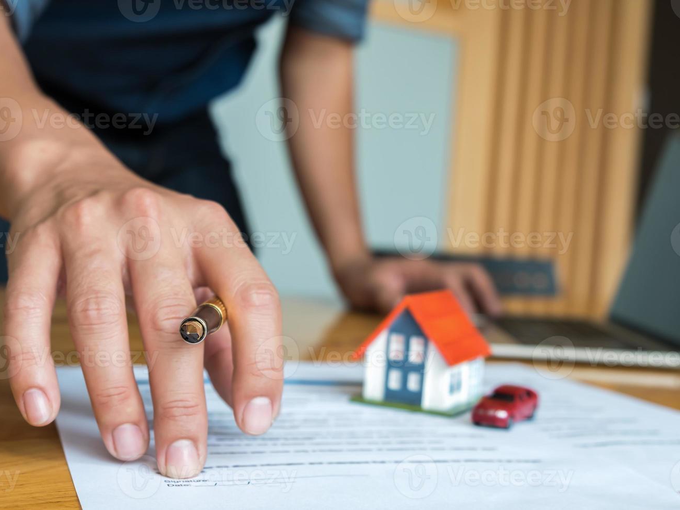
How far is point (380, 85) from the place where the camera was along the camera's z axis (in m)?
2.51

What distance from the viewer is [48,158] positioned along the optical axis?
1.53 ft

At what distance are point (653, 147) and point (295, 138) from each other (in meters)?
2.48

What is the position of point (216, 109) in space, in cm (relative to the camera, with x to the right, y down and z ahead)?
(-40, -47, 226)

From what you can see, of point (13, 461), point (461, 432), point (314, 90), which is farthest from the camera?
point (314, 90)

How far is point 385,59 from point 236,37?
60.3 inches

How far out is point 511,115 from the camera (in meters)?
2.89

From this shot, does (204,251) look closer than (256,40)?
Yes

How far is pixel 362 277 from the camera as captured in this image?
3.44 ft

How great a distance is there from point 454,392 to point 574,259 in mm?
2942

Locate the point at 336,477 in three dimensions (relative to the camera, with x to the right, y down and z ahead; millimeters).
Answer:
(-2, 112, 352)

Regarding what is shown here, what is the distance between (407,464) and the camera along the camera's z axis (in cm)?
38

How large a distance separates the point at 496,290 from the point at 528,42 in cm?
210

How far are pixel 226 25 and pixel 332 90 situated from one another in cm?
30

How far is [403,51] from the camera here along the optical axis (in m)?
2.52

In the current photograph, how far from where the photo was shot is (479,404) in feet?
1.55

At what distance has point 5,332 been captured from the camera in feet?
1.25

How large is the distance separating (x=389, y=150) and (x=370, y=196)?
0.19 meters

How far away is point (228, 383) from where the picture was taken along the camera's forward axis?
0.44 m

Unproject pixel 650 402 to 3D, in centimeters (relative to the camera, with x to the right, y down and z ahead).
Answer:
(25, 12, 57)

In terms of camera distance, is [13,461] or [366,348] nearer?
[13,461]

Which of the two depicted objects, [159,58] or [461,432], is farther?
[159,58]

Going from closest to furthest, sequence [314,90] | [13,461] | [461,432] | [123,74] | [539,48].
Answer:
1. [13,461]
2. [461,432]
3. [123,74]
4. [314,90]
5. [539,48]
